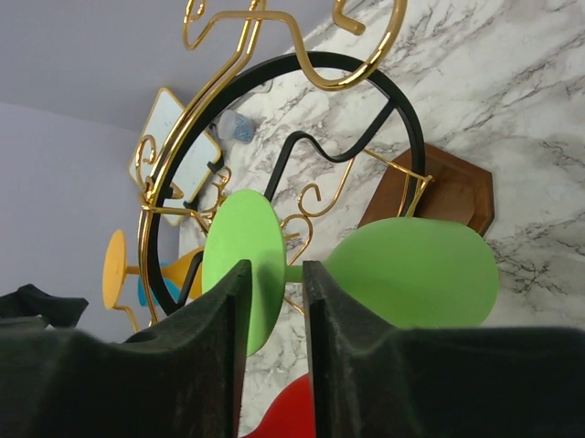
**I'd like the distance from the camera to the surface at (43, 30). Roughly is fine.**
25 inches

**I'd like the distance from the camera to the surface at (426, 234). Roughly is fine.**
8 inches

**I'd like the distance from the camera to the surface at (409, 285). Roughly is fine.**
7 inches

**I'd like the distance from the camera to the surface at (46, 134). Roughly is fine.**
35 inches

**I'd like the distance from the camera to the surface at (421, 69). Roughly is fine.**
17 inches

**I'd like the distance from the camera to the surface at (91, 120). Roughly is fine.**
37 inches

